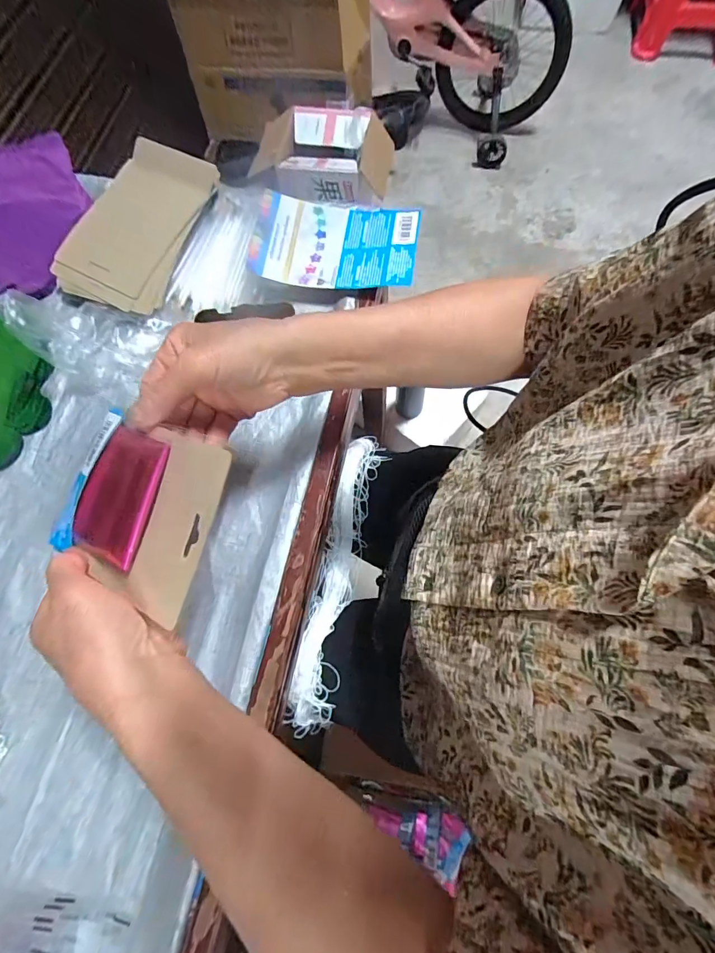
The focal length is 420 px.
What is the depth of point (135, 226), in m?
0.475
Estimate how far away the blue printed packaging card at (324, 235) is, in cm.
47.6
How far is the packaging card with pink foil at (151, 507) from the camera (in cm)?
29.0
